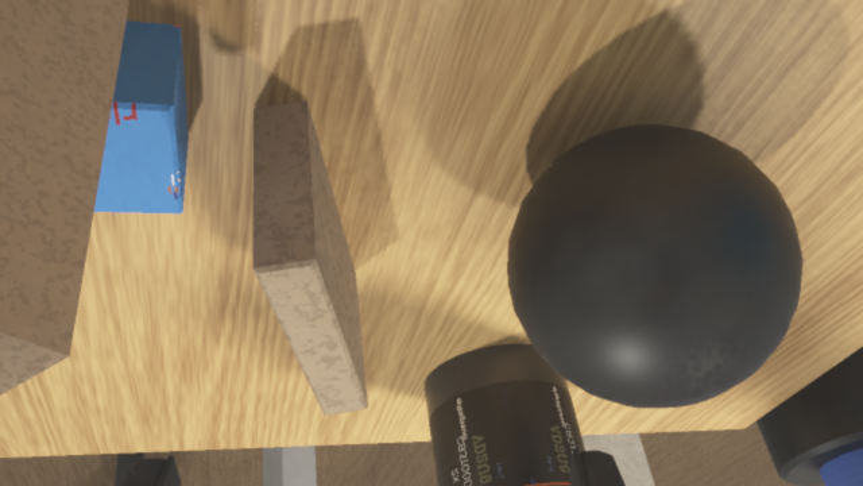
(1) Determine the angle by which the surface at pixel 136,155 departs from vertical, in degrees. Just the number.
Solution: 90
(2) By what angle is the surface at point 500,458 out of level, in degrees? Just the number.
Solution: 90
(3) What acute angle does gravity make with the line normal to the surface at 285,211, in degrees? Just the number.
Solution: 90
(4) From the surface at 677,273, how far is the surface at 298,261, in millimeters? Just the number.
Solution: 73
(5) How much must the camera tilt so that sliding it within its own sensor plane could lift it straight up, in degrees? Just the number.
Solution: 35
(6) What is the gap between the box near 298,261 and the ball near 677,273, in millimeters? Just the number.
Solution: 40
